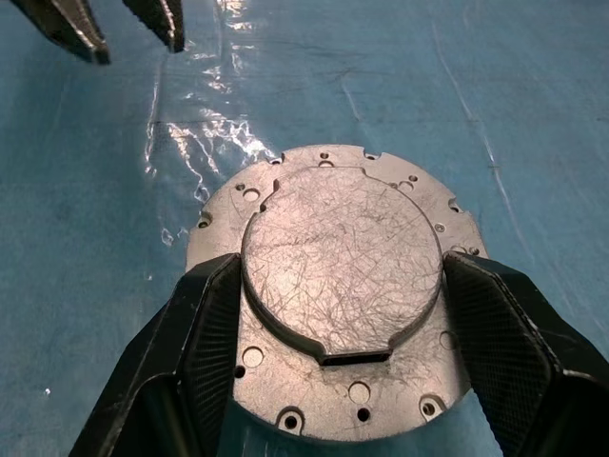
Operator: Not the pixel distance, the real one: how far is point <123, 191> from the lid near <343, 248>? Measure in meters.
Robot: 0.100 m.
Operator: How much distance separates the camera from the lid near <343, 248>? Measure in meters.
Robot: 0.100 m.
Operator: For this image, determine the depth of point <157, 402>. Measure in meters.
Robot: 0.059 m.
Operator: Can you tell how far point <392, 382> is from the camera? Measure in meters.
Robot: 0.086 m.
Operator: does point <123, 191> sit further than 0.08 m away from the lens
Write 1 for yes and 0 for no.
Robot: 1
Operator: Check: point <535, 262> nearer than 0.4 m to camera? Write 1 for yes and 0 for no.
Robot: 1
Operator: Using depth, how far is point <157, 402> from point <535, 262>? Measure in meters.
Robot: 0.156 m.
